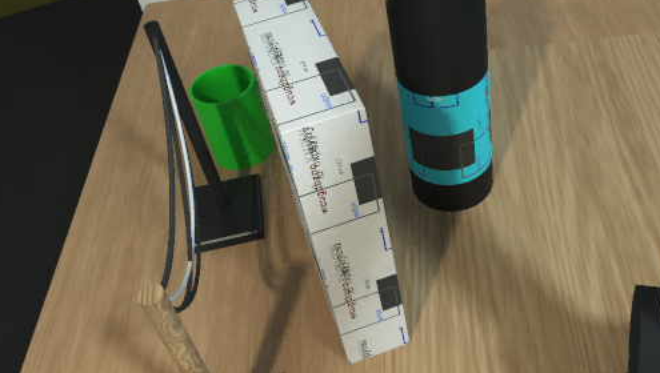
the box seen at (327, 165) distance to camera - 49.4 cm.
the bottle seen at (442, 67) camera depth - 63.1 cm.
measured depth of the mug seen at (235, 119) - 81.8 cm.
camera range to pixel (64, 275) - 80.0 cm.
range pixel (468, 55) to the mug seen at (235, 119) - 29.8 cm.
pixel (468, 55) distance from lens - 62.9 cm.
